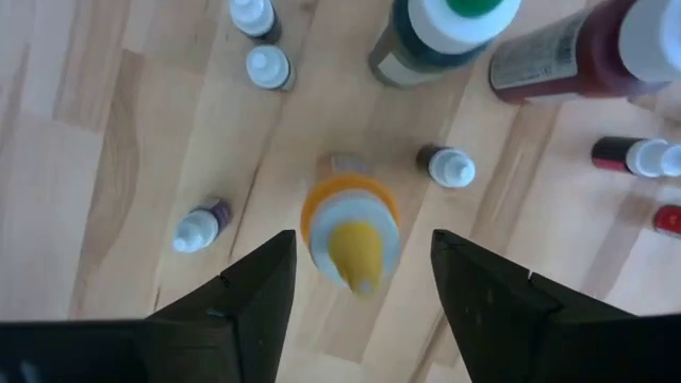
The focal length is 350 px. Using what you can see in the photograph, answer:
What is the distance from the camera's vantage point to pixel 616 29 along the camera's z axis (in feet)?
0.344

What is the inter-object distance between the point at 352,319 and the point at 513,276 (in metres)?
0.147

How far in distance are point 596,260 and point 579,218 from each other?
2.9 cm

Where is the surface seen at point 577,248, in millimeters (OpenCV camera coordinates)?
(142, 34, 203)

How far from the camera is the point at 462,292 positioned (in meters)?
0.089

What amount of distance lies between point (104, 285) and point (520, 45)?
252mm

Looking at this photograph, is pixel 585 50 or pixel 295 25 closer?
pixel 585 50

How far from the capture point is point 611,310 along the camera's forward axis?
0.062 meters

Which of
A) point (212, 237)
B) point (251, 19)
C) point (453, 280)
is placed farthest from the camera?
point (212, 237)

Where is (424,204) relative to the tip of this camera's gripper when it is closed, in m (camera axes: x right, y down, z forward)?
(0.038, -0.010, 0.087)

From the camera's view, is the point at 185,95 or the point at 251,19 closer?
the point at 251,19

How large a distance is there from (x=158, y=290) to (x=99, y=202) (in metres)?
0.059

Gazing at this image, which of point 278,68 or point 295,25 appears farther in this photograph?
point 295,25

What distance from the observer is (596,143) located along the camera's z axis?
19.2 cm

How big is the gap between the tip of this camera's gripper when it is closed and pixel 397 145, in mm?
94

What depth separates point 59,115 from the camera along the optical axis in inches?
6.96

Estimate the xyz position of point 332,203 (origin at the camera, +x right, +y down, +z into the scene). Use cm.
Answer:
(-0.2, 0.4, 10.4)

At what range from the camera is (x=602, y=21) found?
0.358 ft

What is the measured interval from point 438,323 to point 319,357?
2.95 inches

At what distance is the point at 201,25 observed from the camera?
6.84 inches

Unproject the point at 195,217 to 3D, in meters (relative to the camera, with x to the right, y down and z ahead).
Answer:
(-0.067, 0.013, 0.163)

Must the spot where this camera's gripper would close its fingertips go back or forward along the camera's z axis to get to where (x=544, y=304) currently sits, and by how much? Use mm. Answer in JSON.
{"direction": "back", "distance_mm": 46}

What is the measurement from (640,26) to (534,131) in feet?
0.318

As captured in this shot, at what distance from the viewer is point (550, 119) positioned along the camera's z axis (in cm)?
19.0

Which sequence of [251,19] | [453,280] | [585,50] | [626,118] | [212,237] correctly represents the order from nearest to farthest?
[453,280] < [585,50] < [251,19] < [212,237] < [626,118]

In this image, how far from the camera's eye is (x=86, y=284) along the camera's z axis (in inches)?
7.64

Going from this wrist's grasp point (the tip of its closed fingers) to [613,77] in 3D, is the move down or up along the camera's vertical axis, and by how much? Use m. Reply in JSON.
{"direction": "up", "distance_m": 0.055}
